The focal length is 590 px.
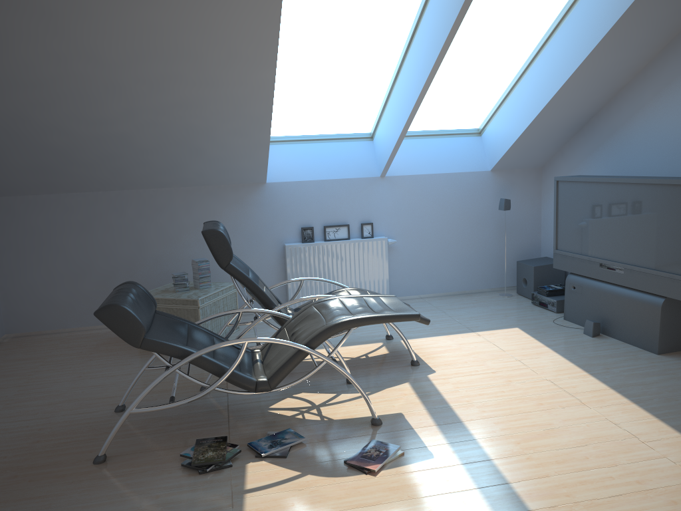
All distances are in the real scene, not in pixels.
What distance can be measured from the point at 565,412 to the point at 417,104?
3.04m

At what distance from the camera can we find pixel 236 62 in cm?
460

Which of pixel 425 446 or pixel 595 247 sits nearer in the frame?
pixel 425 446

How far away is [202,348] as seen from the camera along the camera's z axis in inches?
155

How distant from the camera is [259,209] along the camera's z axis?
6.67 metres

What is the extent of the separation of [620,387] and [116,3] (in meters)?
4.38

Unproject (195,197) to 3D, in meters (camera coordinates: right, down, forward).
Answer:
(-1.60, -0.64, 6.51)

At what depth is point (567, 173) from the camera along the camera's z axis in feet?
22.2

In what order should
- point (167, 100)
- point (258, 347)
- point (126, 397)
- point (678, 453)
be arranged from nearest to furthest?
point (678, 453)
point (126, 397)
point (258, 347)
point (167, 100)

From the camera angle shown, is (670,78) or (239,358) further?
(670,78)

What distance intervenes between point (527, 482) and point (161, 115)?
4.05 meters

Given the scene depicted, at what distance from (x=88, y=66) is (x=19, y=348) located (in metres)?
3.09

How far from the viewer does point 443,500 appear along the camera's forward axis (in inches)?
117

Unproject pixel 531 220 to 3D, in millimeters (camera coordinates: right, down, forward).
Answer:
(2382, -437, 7374)

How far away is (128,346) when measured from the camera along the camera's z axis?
5.80m

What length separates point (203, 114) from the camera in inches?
205

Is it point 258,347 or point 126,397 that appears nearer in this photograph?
point 126,397

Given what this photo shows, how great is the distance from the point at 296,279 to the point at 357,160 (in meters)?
2.13

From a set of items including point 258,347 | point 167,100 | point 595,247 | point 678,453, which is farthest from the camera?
point 595,247

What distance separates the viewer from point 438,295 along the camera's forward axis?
727 centimetres

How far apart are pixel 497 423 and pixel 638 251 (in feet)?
7.52

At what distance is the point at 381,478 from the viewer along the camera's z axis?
3207mm

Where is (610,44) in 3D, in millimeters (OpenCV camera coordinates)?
(2313, -1801, 5046)
